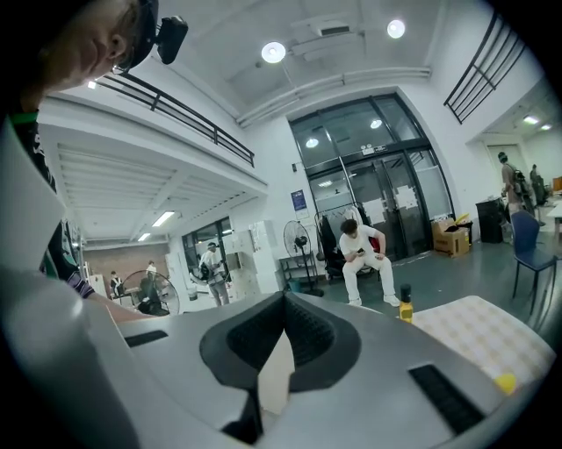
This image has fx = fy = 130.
Work out whether the point at (186, 180) or the point at (339, 125) is the more distant one. The point at (339, 125) is further away.
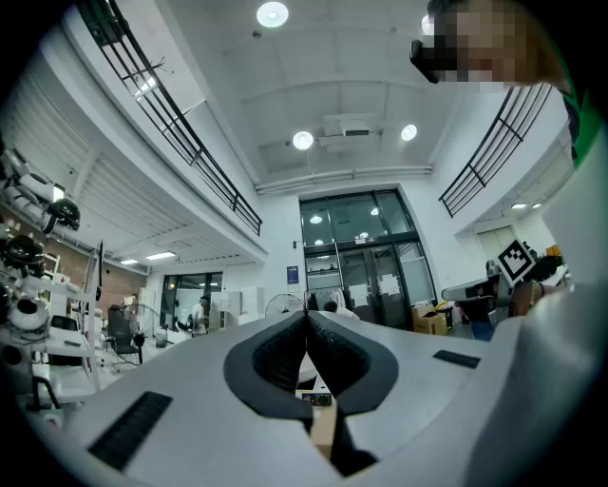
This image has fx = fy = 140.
Work out whether the point at (422, 291) or the point at (205, 229) is the more distant one. The point at (422, 291) is further away.
